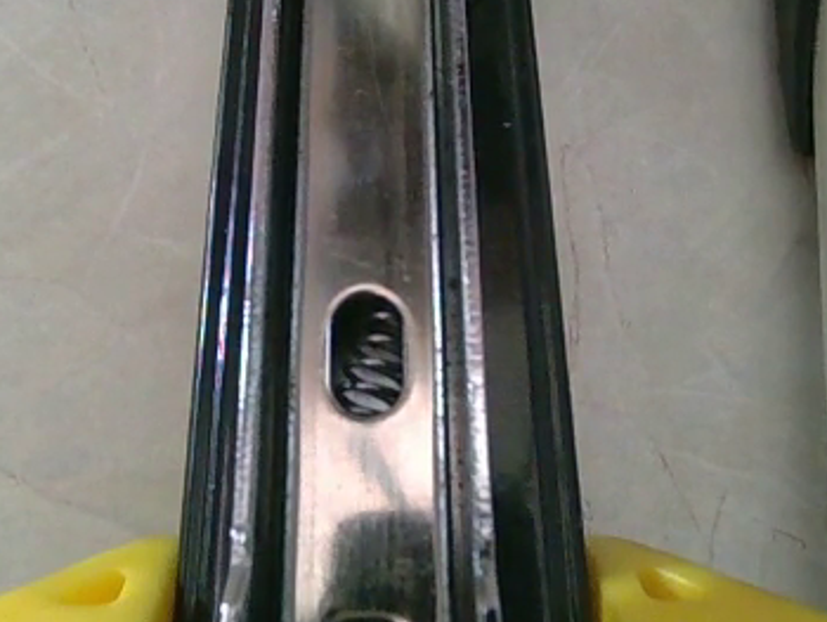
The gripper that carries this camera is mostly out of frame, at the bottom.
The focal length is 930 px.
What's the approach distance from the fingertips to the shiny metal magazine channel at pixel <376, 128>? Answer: ~1.1 centimetres
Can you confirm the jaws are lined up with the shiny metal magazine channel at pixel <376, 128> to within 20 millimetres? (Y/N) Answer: N
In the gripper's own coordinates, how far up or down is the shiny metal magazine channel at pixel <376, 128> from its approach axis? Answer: up: 4.6 centimetres
